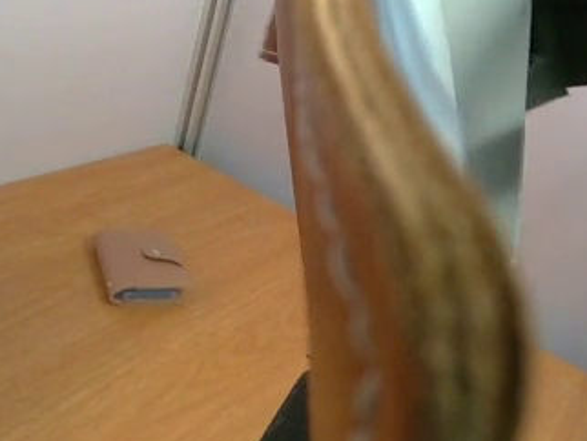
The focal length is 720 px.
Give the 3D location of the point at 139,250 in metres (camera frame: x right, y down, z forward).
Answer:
(-0.158, 0.030, 0.760)

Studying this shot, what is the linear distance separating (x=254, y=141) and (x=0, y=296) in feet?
1.468

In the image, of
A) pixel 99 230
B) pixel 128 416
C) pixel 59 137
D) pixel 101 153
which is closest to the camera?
pixel 128 416

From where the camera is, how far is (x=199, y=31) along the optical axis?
99.9 cm

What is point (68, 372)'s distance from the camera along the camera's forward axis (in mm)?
614

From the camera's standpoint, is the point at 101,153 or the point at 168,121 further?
the point at 168,121

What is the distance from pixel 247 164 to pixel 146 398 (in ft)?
1.618

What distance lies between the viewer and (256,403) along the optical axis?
24.96 inches

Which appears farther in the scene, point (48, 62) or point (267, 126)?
point (267, 126)

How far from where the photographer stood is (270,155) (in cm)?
101.9

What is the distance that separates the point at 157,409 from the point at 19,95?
1.332 feet

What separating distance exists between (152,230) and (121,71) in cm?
24.1

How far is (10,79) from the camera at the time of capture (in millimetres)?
785

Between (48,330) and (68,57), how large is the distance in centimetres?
34.4

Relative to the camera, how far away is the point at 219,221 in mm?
894

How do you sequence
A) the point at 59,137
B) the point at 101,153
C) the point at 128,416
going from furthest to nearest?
the point at 101,153 > the point at 59,137 > the point at 128,416

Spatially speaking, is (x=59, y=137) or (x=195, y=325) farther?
(x=59, y=137)

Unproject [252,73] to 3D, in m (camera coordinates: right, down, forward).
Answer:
(-0.057, -0.207, 0.999)

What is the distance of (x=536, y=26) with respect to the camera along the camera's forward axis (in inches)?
6.84

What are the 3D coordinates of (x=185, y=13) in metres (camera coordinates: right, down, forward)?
(-0.146, -0.280, 0.960)

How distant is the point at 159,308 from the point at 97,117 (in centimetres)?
32.4

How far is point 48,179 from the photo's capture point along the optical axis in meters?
0.878

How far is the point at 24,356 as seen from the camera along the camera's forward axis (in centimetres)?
61.6
